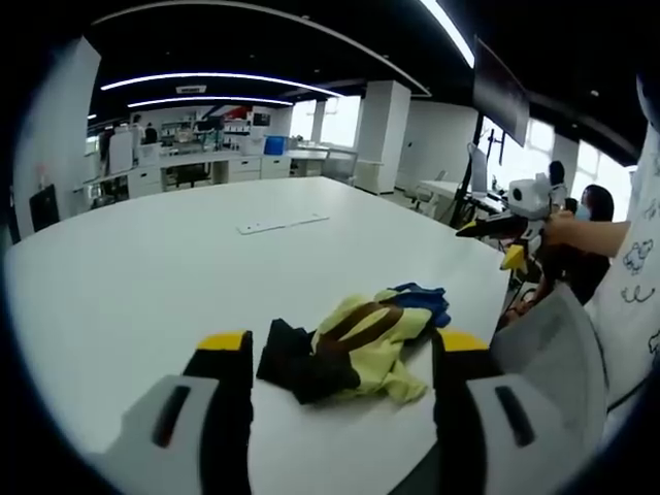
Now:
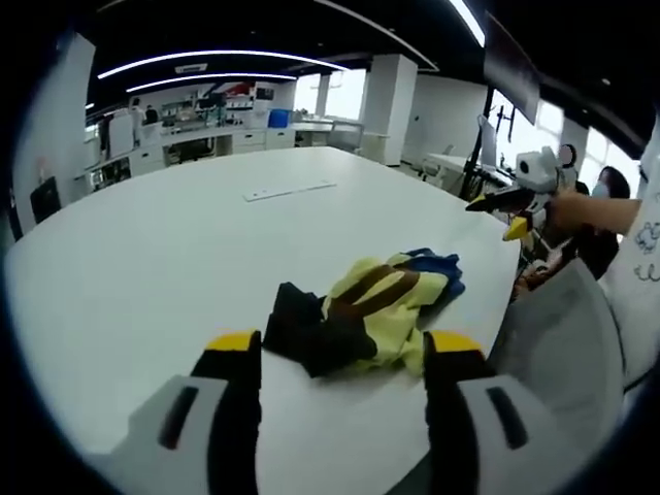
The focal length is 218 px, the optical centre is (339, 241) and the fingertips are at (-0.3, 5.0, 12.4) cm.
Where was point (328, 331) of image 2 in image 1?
[317, 363]
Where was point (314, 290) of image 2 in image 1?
[303, 326]
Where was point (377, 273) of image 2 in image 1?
[363, 311]
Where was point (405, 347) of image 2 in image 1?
[388, 377]
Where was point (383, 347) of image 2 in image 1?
[366, 378]
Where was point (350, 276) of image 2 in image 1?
[337, 313]
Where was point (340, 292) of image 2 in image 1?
[328, 328]
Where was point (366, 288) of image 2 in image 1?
[352, 324]
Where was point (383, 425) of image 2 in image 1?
[368, 446]
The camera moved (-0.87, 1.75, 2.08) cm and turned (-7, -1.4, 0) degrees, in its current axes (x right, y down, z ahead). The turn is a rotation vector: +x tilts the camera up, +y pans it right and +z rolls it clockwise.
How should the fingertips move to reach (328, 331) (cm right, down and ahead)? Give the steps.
Same point in image 1: (317, 363)
Lens distortion: too large to triangulate
Estimated depth ≈ 20.2 cm
Right of the camera ≈ -1.1 cm
Down from the camera ≈ 8.9 cm
Offset = (right, down, depth) − fingertips = (-1.1, 8.9, 20.2) − (-0.3, 5.0, 12.4) = (-0.8, 3.9, 7.8) cm
Would closing now pinch that exact spot? no
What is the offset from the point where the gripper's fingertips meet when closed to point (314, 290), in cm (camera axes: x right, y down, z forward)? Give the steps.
Same point in image 1: (303, 326)
Lens distortion: small
Without the rotation = (303, 326) rotated by (7, 1.4, 0) degrees = (310, 296)
Shift in y = 296 − 290 = 6 px, too small to triangulate
Estimated depth ≈ 30.1 cm
Right of the camera ≈ -3.6 cm
Down from the camera ≈ 6.9 cm
Offset = (right, down, depth) − fingertips = (-3.6, 6.9, 30.1) − (-0.3, 5.0, 12.4) = (-3.3, 1.9, 17.7) cm
Would closing now pinch that exact spot? no
